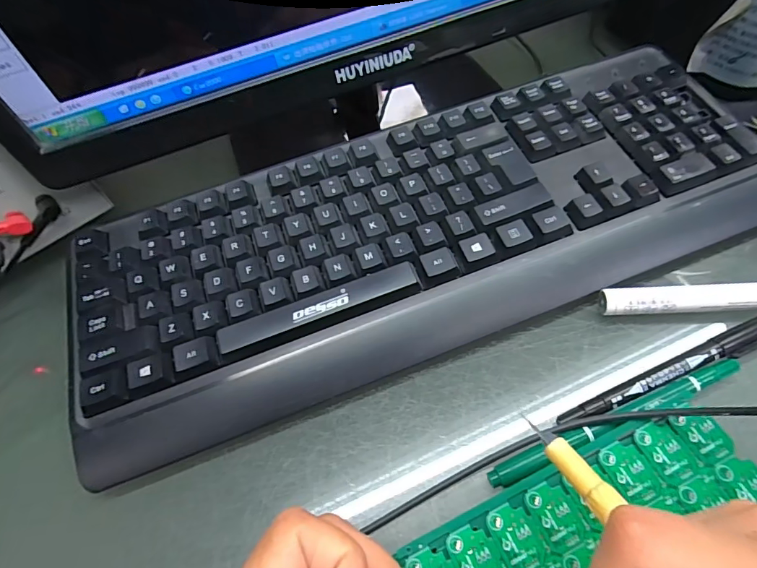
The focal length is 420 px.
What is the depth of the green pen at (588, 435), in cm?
20.5
